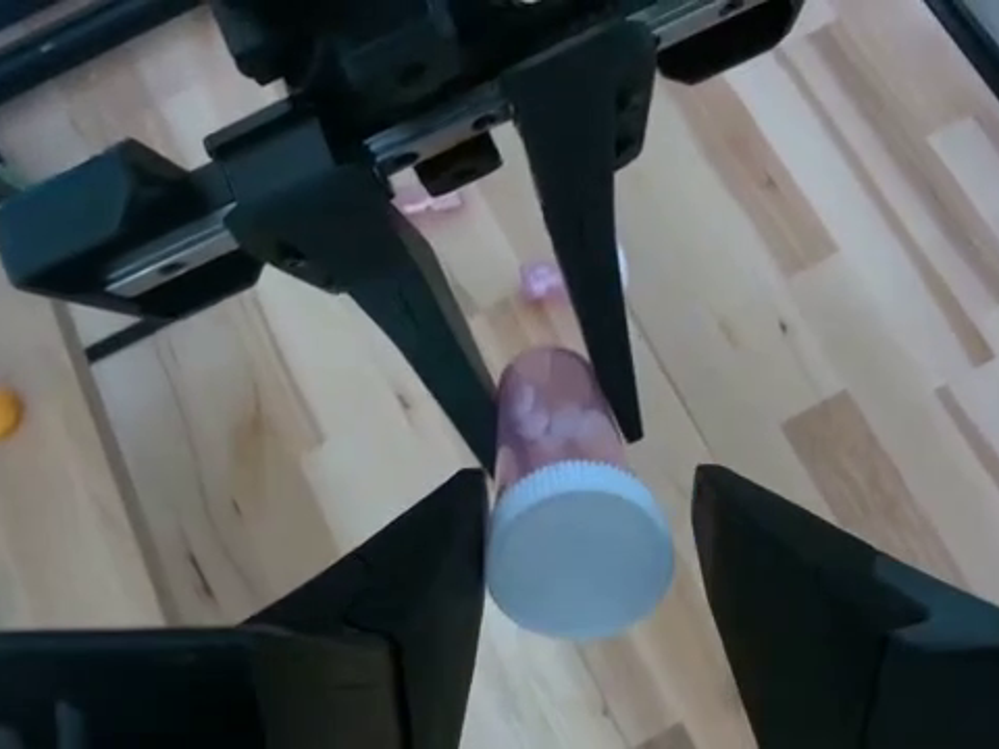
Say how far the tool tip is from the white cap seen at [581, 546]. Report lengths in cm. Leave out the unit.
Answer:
2.2
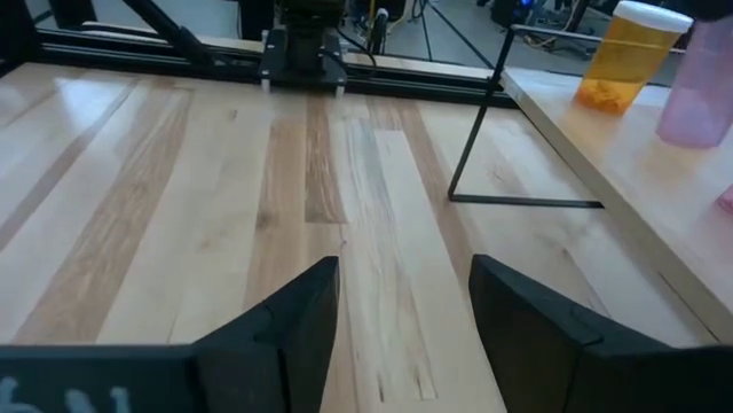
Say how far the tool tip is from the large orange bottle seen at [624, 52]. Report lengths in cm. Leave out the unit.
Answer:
24.7
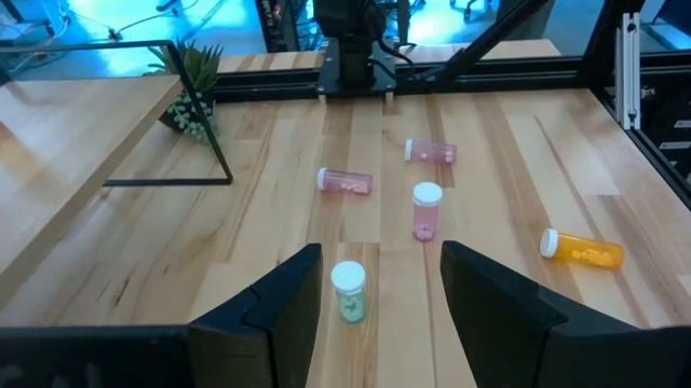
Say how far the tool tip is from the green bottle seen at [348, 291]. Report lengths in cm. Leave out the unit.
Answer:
16.2
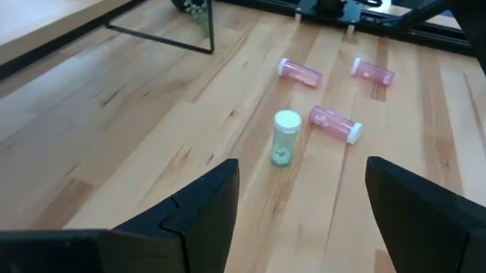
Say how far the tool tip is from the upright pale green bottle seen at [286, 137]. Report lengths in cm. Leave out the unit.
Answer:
18.9
